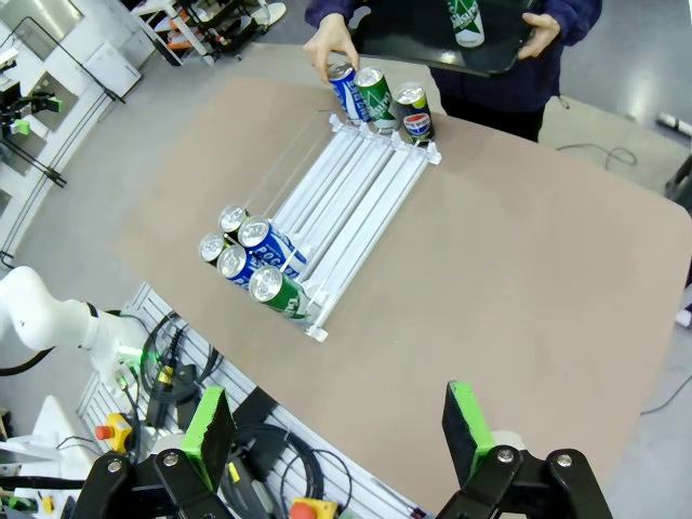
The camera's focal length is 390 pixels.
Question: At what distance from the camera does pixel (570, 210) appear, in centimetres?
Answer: 54.7 cm, roughly.

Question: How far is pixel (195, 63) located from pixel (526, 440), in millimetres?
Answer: Around 3544 mm, point to point.

